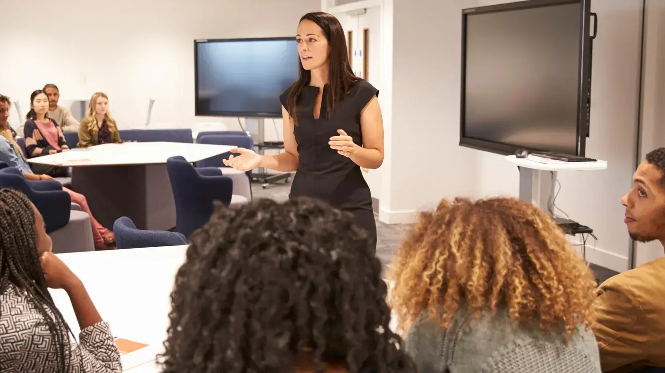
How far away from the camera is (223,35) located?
12667 millimetres

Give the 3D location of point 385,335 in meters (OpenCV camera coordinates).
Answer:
(0.08, 0.22, 1.14)

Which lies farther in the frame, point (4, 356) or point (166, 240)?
point (166, 240)

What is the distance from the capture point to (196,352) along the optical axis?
107 cm

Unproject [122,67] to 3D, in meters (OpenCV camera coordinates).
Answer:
(-3.41, -1.93, 12.47)

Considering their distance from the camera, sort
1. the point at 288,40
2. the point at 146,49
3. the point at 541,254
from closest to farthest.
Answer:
1. the point at 541,254
2. the point at 288,40
3. the point at 146,49

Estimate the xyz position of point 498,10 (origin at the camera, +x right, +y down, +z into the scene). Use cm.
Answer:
(128, -136, 601)

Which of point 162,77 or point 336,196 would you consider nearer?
point 336,196

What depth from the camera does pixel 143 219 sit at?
269 inches

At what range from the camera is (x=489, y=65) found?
6243 mm

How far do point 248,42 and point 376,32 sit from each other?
2.83 meters

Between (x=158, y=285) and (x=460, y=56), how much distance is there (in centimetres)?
572

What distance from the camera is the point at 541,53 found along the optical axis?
218 inches

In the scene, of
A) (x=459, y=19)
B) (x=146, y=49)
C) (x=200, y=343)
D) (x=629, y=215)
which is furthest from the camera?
(x=146, y=49)

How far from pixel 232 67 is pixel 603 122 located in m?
6.23

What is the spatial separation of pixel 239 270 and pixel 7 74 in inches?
480

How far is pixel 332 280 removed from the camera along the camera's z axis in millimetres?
1079

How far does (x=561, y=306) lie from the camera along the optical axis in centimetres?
141

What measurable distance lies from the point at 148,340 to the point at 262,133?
947cm

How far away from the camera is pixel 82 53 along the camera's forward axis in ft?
40.4

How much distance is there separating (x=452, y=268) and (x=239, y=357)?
519 mm

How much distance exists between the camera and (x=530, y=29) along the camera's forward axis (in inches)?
222

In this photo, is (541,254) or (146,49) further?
(146,49)
